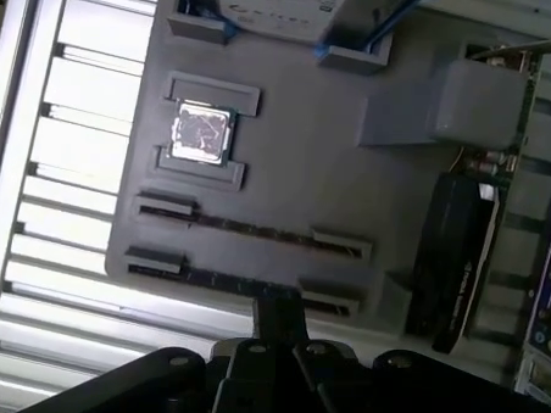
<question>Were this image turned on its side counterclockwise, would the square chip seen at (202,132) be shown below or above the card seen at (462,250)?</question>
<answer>below</answer>
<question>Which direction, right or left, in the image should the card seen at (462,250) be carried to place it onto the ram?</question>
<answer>left</answer>
